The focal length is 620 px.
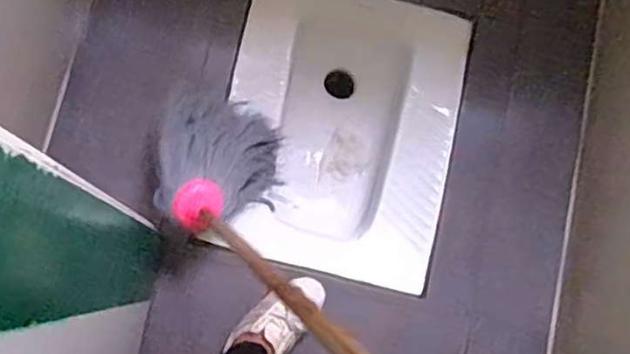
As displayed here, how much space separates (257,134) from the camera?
1140 mm

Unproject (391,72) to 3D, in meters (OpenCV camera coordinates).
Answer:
(0.164, -0.226, 1.368)

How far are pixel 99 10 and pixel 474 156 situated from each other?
2.556ft

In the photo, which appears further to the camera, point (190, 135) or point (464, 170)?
point (464, 170)

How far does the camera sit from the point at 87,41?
3.870 ft

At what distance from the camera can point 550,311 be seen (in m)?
1.190

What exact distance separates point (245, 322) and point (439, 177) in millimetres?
457

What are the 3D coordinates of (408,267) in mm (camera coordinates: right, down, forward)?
(174, 168, 1188)

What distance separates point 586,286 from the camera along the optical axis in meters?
1.135

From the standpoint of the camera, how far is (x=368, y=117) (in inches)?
54.26

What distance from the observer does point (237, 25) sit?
1250mm

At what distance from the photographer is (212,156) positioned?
105.0 centimetres

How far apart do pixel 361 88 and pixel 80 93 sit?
1.959 feet

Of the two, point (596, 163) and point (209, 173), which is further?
point (596, 163)

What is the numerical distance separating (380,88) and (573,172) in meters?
0.425

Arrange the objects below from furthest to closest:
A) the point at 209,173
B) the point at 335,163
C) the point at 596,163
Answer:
the point at 335,163 > the point at 596,163 > the point at 209,173

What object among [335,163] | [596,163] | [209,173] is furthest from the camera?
[335,163]

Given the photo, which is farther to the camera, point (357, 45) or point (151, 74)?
point (357, 45)

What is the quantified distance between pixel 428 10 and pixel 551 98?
0.295m

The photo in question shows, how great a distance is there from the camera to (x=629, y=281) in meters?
1.056

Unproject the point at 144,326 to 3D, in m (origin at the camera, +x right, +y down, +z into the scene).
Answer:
(-0.300, 0.263, 1.085)

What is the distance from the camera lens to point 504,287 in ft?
4.014

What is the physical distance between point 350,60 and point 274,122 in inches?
11.22
